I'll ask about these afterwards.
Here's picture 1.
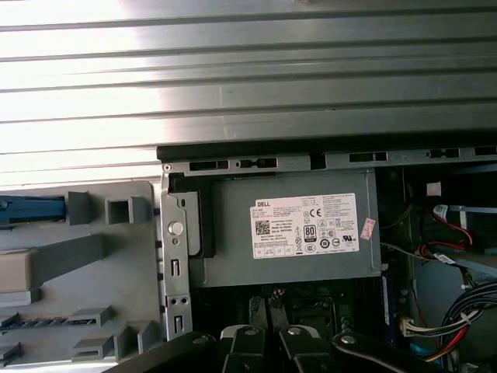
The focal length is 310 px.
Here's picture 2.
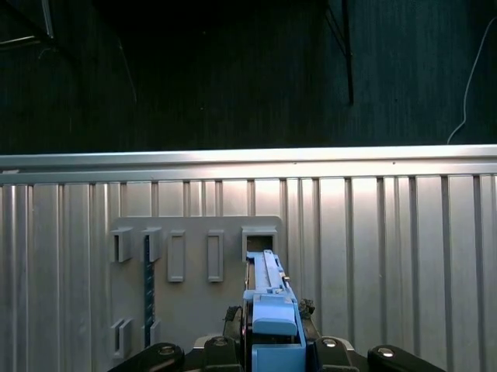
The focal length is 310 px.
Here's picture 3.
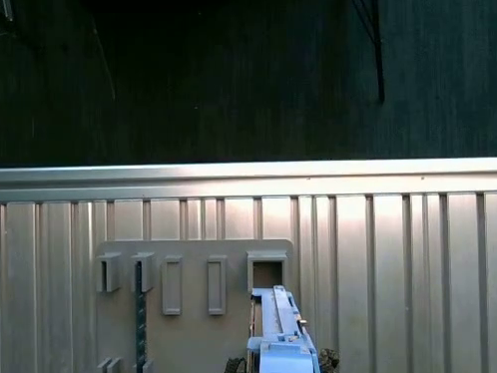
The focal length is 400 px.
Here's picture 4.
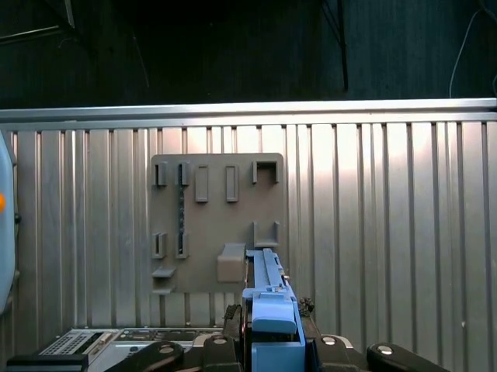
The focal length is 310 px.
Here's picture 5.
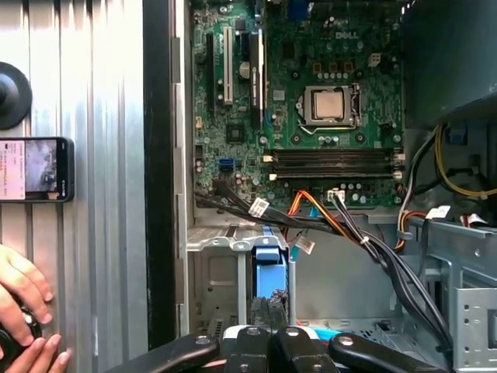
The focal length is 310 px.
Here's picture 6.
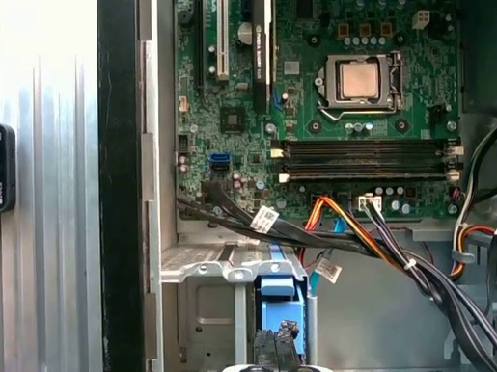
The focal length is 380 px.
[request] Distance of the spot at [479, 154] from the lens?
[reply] The spot at [479, 154] sits about 32.2 centimeters away.
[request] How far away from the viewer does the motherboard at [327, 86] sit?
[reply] The motherboard at [327, 86] sits about 32.7 centimeters away.
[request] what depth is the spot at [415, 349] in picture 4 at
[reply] That's 47.9 centimeters.
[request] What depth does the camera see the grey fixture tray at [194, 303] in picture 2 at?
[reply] 36.4 centimeters.
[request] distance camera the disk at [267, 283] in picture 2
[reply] The disk at [267, 283] in picture 2 sits about 17.6 centimeters away.
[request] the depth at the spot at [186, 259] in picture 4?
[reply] I'd estimate 47.6 centimeters.
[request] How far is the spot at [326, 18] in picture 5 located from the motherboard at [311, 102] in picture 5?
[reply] About 10.1 centimeters.
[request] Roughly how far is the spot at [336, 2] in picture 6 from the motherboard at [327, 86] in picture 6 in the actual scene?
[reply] roughly 7.4 centimeters
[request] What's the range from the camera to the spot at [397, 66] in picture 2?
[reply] It's 117.1 centimeters away.
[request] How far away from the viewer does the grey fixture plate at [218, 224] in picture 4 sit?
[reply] Roughly 47.5 centimeters from the viewpoint.
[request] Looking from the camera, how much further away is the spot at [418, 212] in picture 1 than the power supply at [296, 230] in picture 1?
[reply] 13.2 centimeters more distance.
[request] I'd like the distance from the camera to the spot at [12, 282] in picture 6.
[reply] Approximately 35.0 centimeters.
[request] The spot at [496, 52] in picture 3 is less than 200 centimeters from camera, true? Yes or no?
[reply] Yes.
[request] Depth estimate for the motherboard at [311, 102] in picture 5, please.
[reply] The depth is 35.5 centimeters.
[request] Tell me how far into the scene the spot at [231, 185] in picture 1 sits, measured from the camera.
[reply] Close to 22.1 centimeters.
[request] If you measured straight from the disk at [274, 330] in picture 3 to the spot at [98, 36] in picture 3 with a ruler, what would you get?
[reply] About 132.2 centimeters apart.
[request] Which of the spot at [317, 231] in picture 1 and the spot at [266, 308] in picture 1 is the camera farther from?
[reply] The spot at [317, 231] in picture 1, it's more distant.
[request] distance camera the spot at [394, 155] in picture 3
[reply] The depth is 121.0 centimeters.
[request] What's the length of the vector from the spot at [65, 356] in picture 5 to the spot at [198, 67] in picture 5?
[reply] Around 38.9 centimeters.
